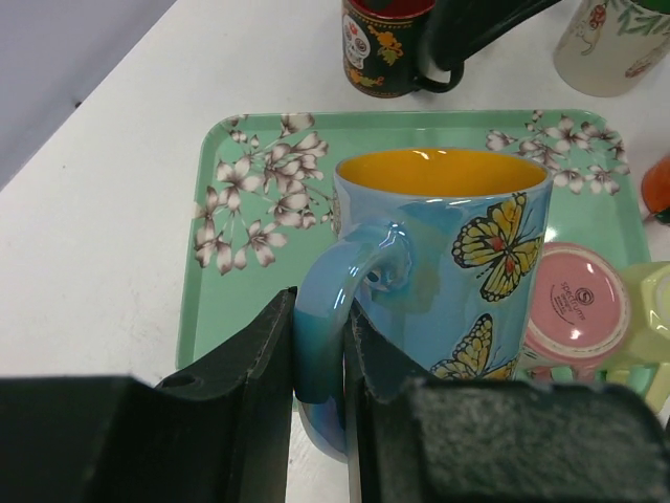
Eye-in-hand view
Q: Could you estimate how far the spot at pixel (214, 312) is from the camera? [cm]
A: 40.2
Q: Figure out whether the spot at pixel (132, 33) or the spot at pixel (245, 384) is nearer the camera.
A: spot at pixel (245, 384)
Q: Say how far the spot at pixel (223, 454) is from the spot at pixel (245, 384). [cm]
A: 3.0
